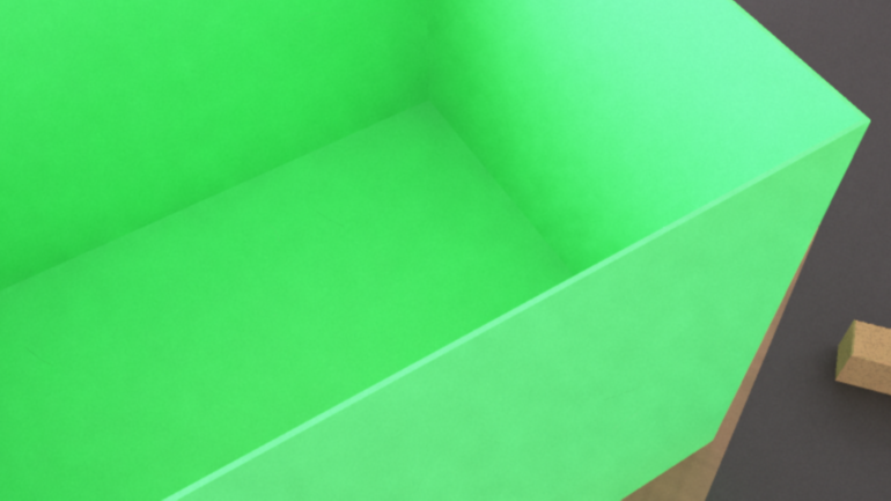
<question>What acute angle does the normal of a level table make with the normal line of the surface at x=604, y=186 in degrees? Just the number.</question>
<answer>90</answer>
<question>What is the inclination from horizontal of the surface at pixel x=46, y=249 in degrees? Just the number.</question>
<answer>90</answer>
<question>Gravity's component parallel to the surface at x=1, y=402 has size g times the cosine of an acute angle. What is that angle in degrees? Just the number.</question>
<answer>90</answer>
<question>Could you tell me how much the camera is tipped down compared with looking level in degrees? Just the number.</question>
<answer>55</answer>
